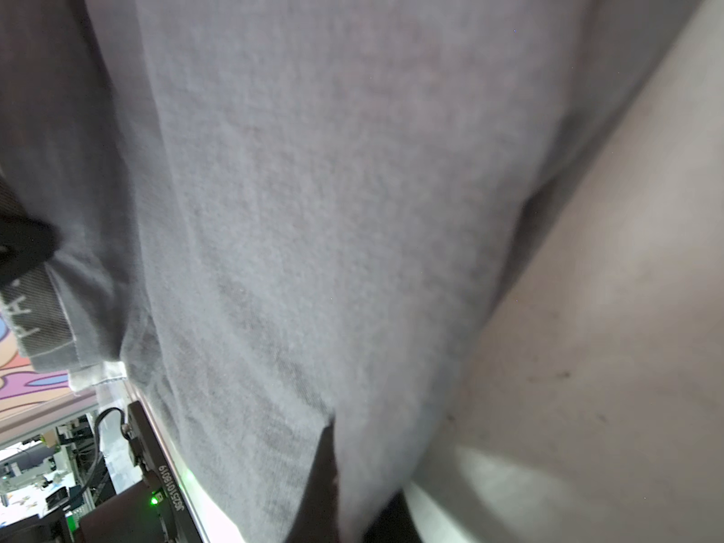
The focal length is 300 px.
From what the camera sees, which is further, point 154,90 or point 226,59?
point 154,90

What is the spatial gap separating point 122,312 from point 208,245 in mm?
116

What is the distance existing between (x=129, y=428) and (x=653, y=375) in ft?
1.433

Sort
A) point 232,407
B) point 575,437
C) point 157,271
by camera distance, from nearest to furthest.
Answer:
1. point 575,437
2. point 232,407
3. point 157,271

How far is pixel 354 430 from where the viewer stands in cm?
8.5

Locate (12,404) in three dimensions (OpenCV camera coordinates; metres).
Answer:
(-0.541, 0.193, 0.472)

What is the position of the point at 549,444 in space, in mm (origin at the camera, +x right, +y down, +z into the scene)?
(40, 35, 65)

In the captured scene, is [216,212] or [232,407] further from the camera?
[232,407]

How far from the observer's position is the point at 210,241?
0.320ft

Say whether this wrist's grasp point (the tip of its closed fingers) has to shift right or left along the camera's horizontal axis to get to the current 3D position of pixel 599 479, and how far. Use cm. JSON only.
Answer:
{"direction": "right", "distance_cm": 4.6}

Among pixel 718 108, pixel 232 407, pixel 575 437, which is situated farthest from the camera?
pixel 232 407

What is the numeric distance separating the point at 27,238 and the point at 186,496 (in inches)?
10.18

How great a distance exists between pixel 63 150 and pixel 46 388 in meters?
0.577

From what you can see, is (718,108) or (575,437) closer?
(718,108)

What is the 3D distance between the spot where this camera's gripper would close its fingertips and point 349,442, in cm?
1.6

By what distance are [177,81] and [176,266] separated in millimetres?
69

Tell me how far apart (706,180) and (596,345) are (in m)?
0.028

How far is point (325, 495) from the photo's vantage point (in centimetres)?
6.7

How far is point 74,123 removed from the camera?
0.126 meters

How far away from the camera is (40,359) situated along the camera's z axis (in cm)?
16.5

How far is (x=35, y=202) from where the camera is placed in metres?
0.132

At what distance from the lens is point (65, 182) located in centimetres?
13.4

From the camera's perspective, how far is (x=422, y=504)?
9.2cm

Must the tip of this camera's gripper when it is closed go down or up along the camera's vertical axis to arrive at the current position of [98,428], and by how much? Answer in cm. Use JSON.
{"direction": "down", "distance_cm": 11.8}

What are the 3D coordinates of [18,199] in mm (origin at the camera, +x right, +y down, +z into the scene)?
(-145, -28, 129)

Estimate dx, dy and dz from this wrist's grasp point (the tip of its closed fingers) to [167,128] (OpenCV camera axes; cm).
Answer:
(-6.3, -9.3, 0.2)

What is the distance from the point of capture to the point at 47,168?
12.9cm
